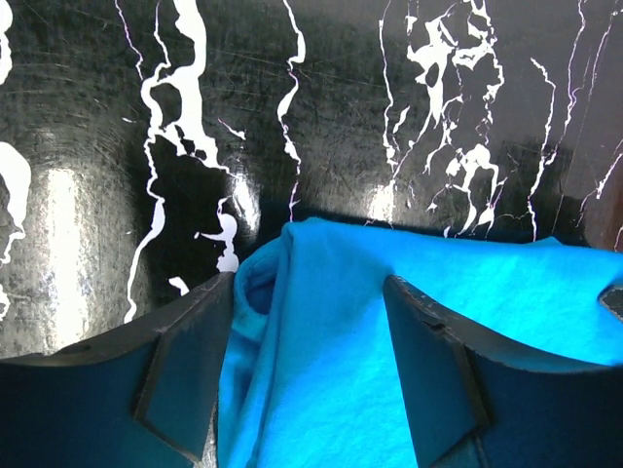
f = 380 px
In camera coordinates, pixel (488, 304) has a depth of 17.9 centimeters.
In camera coordinates, pixel (393, 447) has a depth of 17.2 centimeters.
In camera coordinates, pixel (218, 435) has a depth of 16.0 centimeters.
In camera coordinates, pixel (603, 157) has a depth of 20.4 centimeters.
In camera coordinates, pixel (489, 369) has a depth of 6.4 centimeters.
In camera coordinates, pixel (567, 342) has a depth of 20.2 centimeters.
The z-distance from the camera to pixel (125, 263) is 13.8 centimeters.
